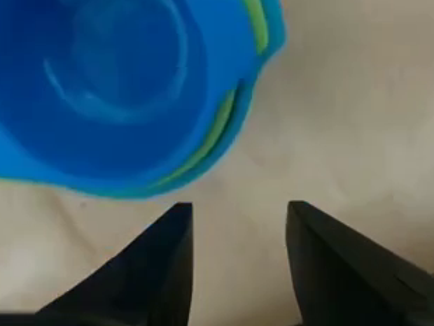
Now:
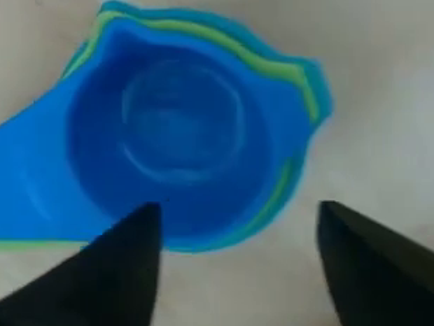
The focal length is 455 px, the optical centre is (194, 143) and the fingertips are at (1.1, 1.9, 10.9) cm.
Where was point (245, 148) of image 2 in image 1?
[185, 84]
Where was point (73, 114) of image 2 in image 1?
out of view
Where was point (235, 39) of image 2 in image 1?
out of view
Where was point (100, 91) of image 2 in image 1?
out of view
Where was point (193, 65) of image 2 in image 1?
out of view
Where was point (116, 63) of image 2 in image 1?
out of view
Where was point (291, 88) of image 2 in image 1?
[237, 3]
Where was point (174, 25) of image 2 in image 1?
out of view
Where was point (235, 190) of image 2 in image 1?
[169, 132]
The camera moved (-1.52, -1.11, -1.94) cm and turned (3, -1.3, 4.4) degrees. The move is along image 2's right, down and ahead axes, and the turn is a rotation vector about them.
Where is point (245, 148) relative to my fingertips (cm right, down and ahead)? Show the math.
In image 1: (185, 84)
Lens distortion: small
Without the rotation = (185, 84) rotated by (-3, 1.3, -4.4) degrees = (192, 109)
Shift in x = 192 - 245 = -53 px
Pixels from centre = 192 - 194 = -2 px
Depth = (focal length * move right - pixels from centre * move ahead) / shift = (455 * (-1.52) - (-2) * (-1.94)) / (-53) = (-691.6 - 3.88) / (-53) = -695.48 / (-53) = 13.1 cm
Right of the camera = (x - centre x) * depth / focal length = (245 - 194) * 13.1 / 455 = 1.5 cm
Down from the camera = (y - centre y) * depth / focal length = (148 - 143) * 13.1 / 455 = 0.1 cm
Offset = (right, down, depth) - fingertips = (1.5, 0.1, 13.1) - (1.1, 1.9, 10.9) = (0.4, -1.8, 2.2) cm
Would closing now pinch that exact spot? no
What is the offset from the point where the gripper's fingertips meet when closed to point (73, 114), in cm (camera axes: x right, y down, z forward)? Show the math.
In image 1: out of view, so can't triangulate
Depth ~ 12.6 cm
Right of the camera = (x - centre x) * depth / focal length = (73 - 194) * 12.6 / 455 = -3.4 cm
Down from the camera = (y - centre y) * depth / focal length = (114 - 143) * 12.6 / 455 = -0.8 cm
Offset = (right, down, depth) - fingertips = (-3.4, -0.8, 12.6) - (1.1, 1.9, 10.9) = (-4.5, -2.7, 1.7) cm
Would closing now pinch that exact spot? no
